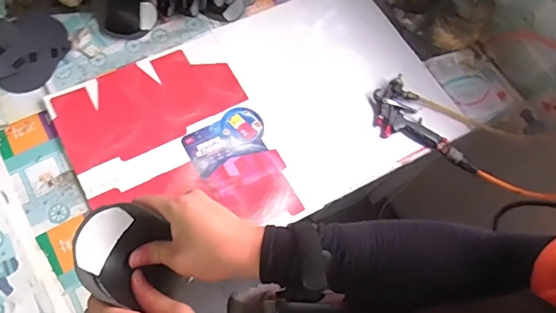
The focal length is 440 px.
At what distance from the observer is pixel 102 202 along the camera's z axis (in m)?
0.814

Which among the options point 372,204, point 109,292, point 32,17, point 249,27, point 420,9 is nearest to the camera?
point 109,292

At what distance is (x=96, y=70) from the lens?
92.8cm

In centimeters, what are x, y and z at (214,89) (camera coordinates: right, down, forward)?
(-14.4, -14.7, 95.6)

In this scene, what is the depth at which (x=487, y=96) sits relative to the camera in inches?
42.06

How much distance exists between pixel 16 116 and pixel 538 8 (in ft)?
3.522

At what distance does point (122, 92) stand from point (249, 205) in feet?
1.202

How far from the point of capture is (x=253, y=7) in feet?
3.603

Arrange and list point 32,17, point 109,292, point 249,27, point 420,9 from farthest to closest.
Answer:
point 420,9, point 249,27, point 32,17, point 109,292

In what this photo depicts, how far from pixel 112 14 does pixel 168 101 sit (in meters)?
0.239

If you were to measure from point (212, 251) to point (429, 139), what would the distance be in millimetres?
728

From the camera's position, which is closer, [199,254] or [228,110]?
[199,254]

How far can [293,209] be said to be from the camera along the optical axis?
87.4cm

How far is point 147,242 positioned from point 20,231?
19.52 inches

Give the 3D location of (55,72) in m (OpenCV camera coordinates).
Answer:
(-0.481, -0.181, 0.894)

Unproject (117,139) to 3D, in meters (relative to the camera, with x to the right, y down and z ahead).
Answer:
(-0.333, -0.035, 0.868)

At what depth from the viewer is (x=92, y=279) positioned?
37.0cm

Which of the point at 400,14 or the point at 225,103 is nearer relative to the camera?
the point at 225,103

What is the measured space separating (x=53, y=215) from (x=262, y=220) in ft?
1.318

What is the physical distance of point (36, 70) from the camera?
0.886 meters

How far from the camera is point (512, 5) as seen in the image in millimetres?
980

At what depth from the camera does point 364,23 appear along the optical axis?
3.735ft

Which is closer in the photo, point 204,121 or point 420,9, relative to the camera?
point 204,121
